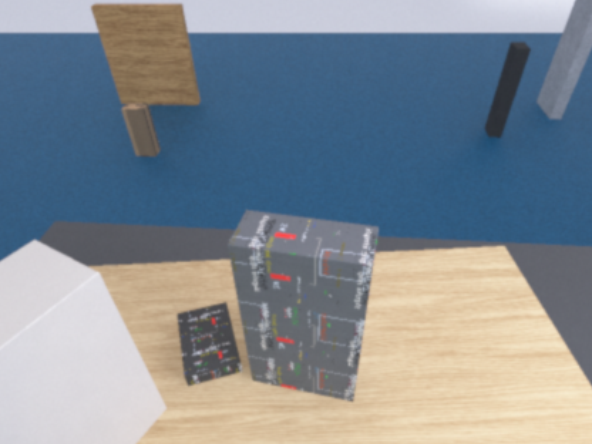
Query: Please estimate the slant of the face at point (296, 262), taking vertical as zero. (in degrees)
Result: 1°
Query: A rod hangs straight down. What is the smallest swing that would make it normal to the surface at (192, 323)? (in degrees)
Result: 0°
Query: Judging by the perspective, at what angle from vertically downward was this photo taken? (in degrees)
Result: 52°
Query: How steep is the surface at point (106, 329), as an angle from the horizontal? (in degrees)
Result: 90°
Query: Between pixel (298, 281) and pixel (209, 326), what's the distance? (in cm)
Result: 21 cm
